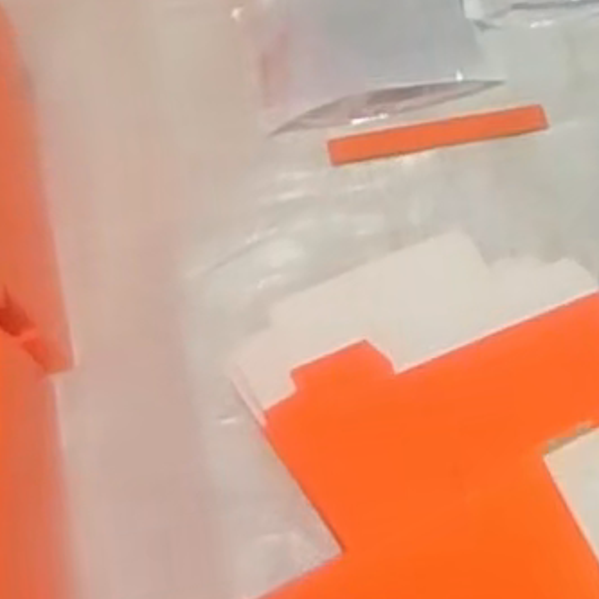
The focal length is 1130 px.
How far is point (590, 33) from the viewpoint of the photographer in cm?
63.5

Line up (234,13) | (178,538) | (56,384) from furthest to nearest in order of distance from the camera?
(234,13) → (56,384) → (178,538)

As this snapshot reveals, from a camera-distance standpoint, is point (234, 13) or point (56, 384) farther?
point (234, 13)

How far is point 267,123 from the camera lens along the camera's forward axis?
0.635 metres

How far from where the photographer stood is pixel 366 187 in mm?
616

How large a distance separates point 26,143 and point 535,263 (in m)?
0.277

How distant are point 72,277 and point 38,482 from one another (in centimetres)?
13.6

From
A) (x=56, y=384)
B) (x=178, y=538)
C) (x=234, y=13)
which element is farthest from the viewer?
(x=234, y=13)

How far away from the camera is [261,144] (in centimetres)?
63.1

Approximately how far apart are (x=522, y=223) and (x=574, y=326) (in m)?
0.068

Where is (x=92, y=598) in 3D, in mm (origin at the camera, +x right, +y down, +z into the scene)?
(-97, 142, 546)

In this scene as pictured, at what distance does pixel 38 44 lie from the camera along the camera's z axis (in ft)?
2.274

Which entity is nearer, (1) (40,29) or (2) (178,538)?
(2) (178,538)

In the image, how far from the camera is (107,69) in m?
0.678

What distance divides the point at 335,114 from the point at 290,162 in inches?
1.45

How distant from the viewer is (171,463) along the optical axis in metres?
0.565

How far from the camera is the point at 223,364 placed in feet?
1.896

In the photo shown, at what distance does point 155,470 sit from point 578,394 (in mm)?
211

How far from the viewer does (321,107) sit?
63.0cm

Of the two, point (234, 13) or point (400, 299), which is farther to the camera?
point (234, 13)

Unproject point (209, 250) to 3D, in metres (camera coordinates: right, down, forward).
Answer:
(-0.046, -0.024, 0.611)

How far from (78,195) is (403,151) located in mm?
179

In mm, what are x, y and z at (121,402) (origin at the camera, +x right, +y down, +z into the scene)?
(-88, 52, 584)
